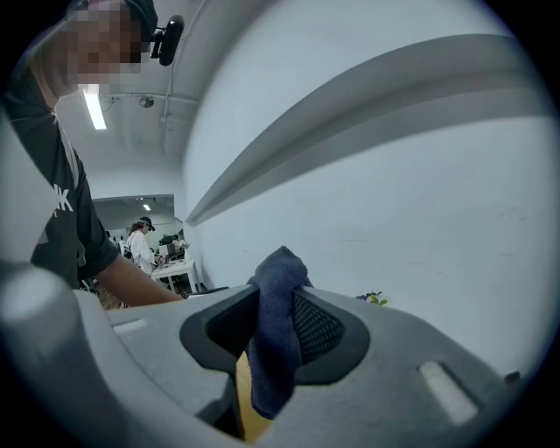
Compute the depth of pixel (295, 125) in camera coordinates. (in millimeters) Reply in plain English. The camera is 410mm from pixel (295, 125).
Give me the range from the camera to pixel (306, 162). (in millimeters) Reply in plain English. Pixel (306, 162) sits about 494mm away.
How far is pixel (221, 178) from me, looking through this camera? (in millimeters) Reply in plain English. I'd say 776mm.
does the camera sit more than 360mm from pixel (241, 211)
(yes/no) yes
